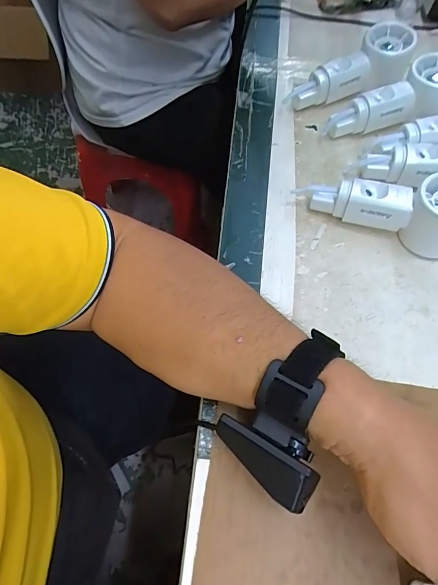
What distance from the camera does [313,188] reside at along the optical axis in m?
0.349

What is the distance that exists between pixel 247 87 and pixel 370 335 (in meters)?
0.342

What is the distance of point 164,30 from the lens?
0.526 m

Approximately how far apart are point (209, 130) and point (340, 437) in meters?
0.674

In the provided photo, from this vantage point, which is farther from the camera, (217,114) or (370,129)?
(217,114)

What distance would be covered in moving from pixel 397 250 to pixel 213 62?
1.649ft

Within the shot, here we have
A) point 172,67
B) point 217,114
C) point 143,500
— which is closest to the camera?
point 172,67

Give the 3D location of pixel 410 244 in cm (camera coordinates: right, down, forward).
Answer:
(18.4, -4.6, 34.4)

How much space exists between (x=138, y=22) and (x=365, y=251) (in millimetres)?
478

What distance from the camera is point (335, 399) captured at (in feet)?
0.656

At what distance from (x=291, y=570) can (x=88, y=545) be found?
21.6cm

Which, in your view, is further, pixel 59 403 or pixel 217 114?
pixel 217 114

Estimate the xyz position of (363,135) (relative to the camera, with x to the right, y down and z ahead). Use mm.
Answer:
(166, -181, 412)

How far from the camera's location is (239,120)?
1.400ft

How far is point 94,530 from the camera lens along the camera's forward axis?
35.5cm

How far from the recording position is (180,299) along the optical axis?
24.5cm

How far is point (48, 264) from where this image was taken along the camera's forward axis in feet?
0.746

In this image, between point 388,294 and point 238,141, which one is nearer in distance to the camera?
point 388,294

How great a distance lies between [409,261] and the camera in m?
0.345

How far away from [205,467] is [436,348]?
0.717 feet

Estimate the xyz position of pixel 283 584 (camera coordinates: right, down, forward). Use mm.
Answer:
(42, 187, 229)

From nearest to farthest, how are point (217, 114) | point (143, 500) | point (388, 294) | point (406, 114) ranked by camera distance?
point (388, 294) < point (406, 114) < point (217, 114) < point (143, 500)

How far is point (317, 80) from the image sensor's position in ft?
1.341
